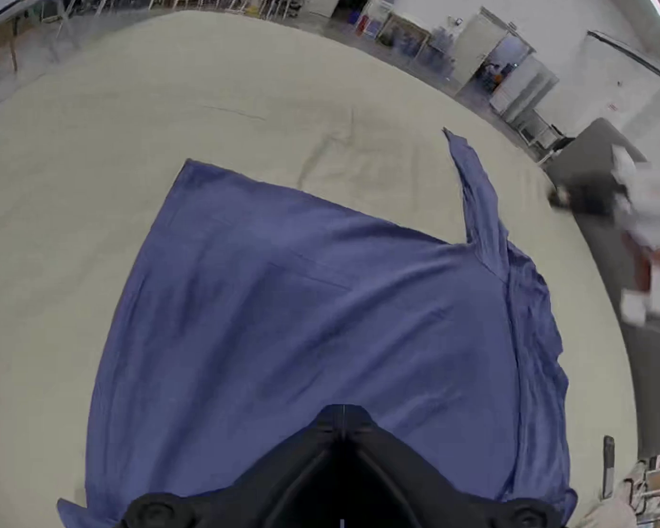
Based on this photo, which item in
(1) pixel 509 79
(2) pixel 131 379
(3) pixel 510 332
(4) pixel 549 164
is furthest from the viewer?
(1) pixel 509 79

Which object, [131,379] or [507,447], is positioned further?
[507,447]

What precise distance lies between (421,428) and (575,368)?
1.341 ft

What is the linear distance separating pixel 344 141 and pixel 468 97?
19.709 feet

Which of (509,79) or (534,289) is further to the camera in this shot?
(509,79)

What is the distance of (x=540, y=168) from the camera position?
109.8cm

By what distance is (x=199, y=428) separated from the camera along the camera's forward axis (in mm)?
149

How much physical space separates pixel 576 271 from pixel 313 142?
775 mm

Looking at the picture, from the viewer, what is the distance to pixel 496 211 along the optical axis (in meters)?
0.460

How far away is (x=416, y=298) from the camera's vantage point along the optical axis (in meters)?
0.276

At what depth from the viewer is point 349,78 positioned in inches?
23.32

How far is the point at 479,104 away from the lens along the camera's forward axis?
4.610m

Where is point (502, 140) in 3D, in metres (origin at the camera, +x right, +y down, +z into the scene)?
(0.731, -0.560, 0.944)

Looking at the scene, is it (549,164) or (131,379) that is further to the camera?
(549,164)

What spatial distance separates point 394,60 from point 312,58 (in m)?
4.446

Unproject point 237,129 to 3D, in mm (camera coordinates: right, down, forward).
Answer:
(-127, -186, 330)

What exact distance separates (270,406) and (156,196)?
22.6cm

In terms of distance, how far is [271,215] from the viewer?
0.885 feet

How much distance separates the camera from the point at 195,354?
17.5cm

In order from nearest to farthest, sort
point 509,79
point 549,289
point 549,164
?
point 549,289 < point 549,164 < point 509,79

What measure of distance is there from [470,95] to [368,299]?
677.2 cm

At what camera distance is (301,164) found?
32.9 cm

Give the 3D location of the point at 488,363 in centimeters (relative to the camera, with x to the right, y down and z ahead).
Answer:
(18.4, 11.3, 26.4)
